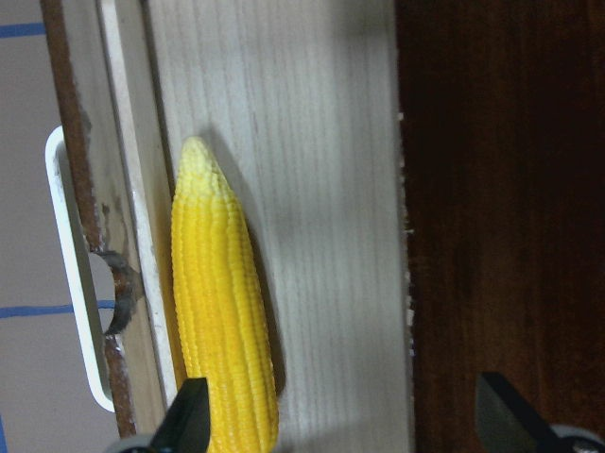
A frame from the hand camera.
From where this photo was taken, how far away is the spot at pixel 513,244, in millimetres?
Roughly 180 mm.
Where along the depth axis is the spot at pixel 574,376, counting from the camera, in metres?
Roughly 0.190 m.
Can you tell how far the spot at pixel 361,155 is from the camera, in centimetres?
Roughly 26.6 cm.
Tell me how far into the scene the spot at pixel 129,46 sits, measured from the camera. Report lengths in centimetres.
Roughly 22.7 cm.
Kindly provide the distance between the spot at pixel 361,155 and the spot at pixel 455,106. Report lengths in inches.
Roughly 3.8 in.
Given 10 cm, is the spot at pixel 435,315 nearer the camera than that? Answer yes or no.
No.
